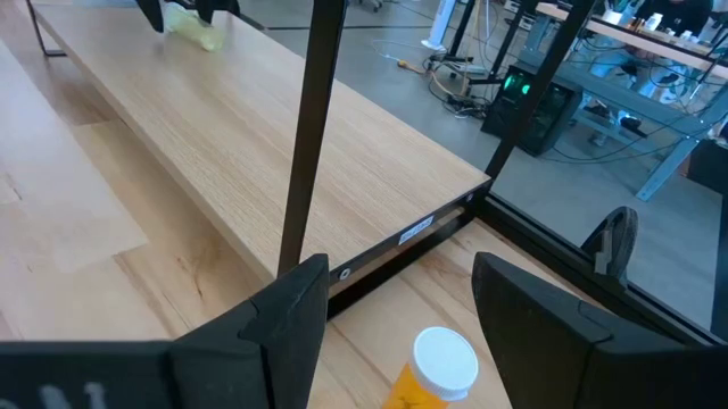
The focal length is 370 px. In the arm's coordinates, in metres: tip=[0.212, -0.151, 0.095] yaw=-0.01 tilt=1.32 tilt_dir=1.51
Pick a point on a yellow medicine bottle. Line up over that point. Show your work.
Yellow medicine bottle: pixel (438, 374)
Spot straight below the gripper: below the image
Offset right in the image ≈ 0.027 m
Offset up in the image ≈ -0.001 m
Image right, in the arm's axes = (cos(yaw), sin(yaw)) = (cos(-0.01), sin(-0.01)) = (1.000, -0.010)
Image up, in the arm's axes = (-sin(yaw), cos(yaw)) = (0.010, 1.000)
Move = offset right · image right + offset up · image up = 0.027 · (1.000, -0.010) + (-0.001) · (0.010, 1.000) = (0.027, -0.001) m
Target = tip + move = (0.212, -0.151) + (0.027, -0.001) = (0.239, -0.152) m
Length of the move = √(0.027² + (-0.001)²) = 0.027 m
Lined up before the move (within 0.02 m)? 0.027 ≥ 0.02, so no
